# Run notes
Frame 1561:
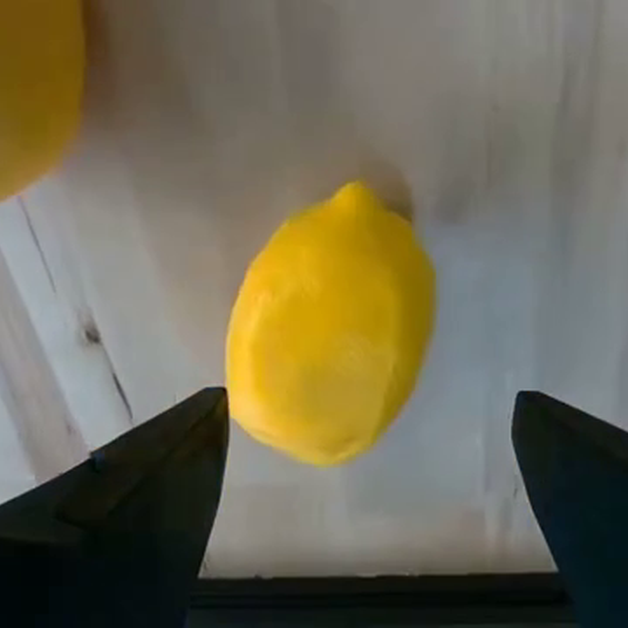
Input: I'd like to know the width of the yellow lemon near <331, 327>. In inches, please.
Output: 1.7 in
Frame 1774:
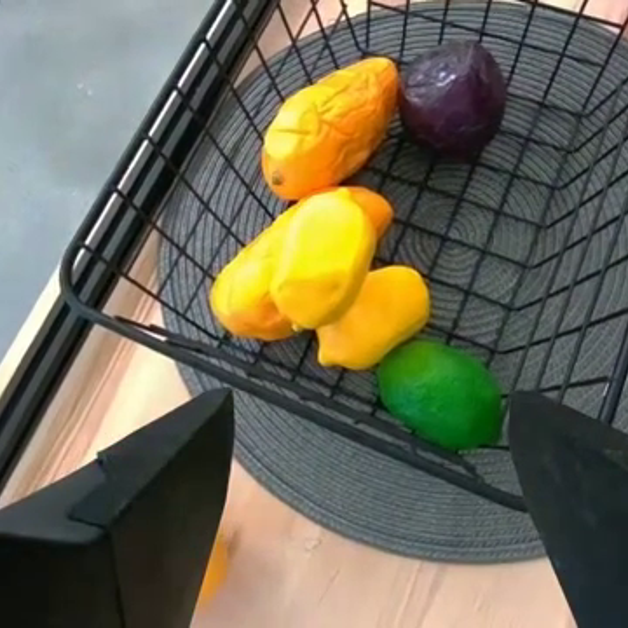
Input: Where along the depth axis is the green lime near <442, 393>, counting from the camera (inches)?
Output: 11.0 in
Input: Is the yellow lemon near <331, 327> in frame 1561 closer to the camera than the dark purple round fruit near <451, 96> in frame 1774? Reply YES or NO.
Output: YES
